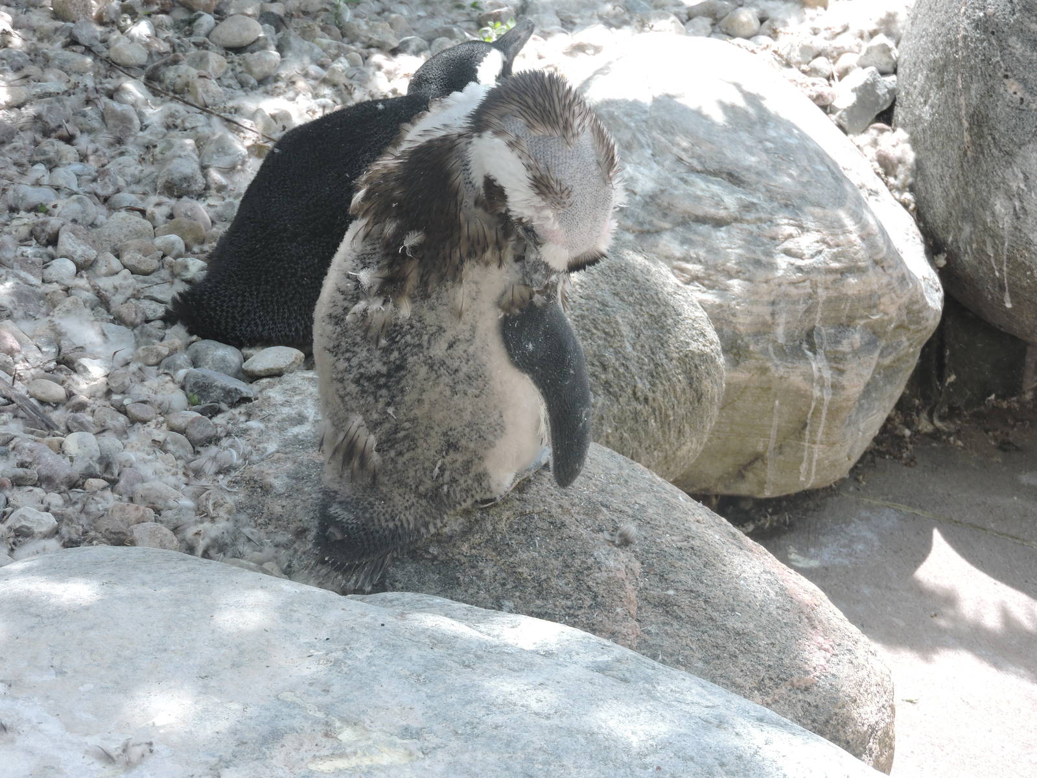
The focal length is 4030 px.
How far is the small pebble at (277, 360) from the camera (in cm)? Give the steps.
Opposite edges: (241, 366), (304, 357)
True size ≈ 6.2 cm
Size in the image = √((304 - 241)² + (366 - 357)²) = 64 px
Depth = focal length × true size / size in the image = 4030 × 6.2 / 64 = 390.4 cm
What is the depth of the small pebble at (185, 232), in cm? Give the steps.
Opposite edges: (159, 226), (202, 243)
True size ≈ 4.8 cm
Size in the image = √((202 - 159)² + (243 - 226)²) = 46 px
Depth = focal length × true size / size in the image = 4030 × 4.8 / 46 = 420.5 cm
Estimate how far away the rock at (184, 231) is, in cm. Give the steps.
Opposite edges: (162, 225), (203, 242)
True size ≈ 4.6 cm
Size in the image = √((203 - 162)² + (242 - 225)²) = 44 px
Depth = focal length × true size / size in the image = 4030 × 4.6 / 44 = 421.3 cm
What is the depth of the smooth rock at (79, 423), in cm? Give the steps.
Opposite edges: (65, 425), (97, 427)
True size ≈ 3.0 cm
Size in the image = √((97 - 65)² + (427 - 425)²) = 32 px
Depth = focal length × true size / size in the image = 4030 × 3.0 / 32 = 377.8 cm
